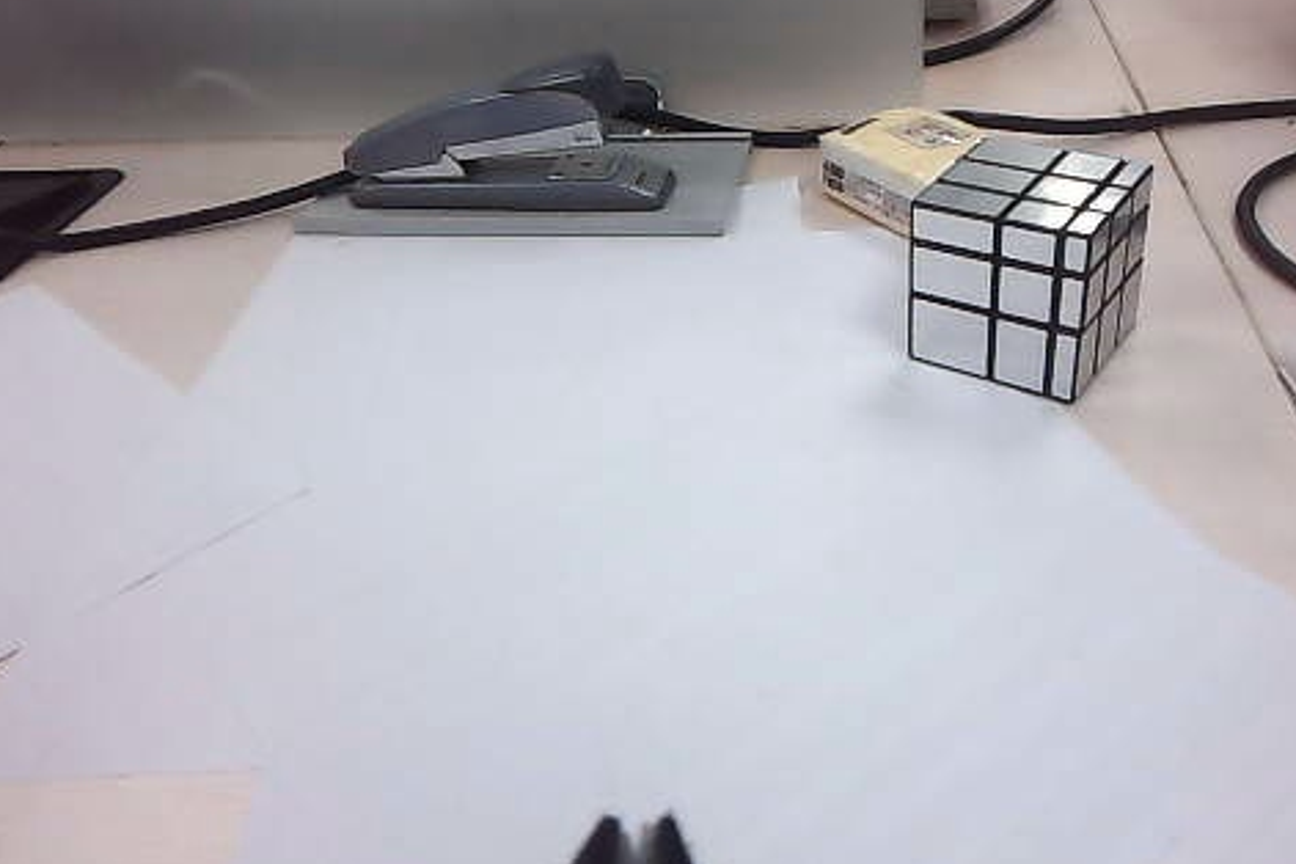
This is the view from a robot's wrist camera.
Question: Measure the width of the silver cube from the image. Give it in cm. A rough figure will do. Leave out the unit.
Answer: 8

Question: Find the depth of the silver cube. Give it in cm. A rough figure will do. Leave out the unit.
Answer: 37

